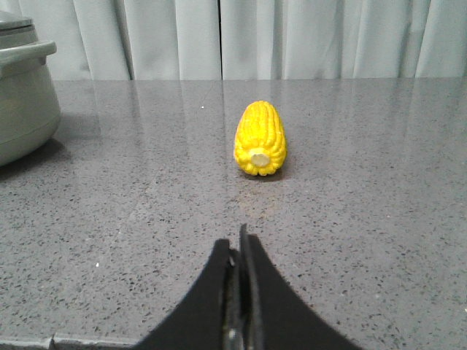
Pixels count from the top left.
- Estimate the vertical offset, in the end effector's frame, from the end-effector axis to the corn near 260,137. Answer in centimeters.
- Move 2.1 centimeters down.
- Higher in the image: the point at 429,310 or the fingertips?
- The fingertips are higher in the image.
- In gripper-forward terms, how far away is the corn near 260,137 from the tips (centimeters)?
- The corn near 260,137: 22.4 centimeters.
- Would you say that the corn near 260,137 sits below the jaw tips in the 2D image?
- No.
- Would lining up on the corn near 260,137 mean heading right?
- Yes
